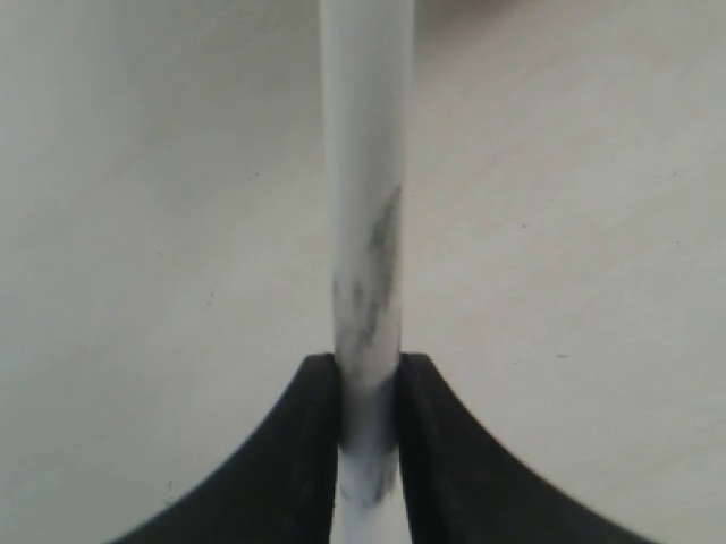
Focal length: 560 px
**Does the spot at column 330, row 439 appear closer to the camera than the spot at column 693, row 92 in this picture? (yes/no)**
yes

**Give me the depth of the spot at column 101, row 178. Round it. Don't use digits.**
twenty-five centimetres

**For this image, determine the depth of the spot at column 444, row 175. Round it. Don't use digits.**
twenty centimetres

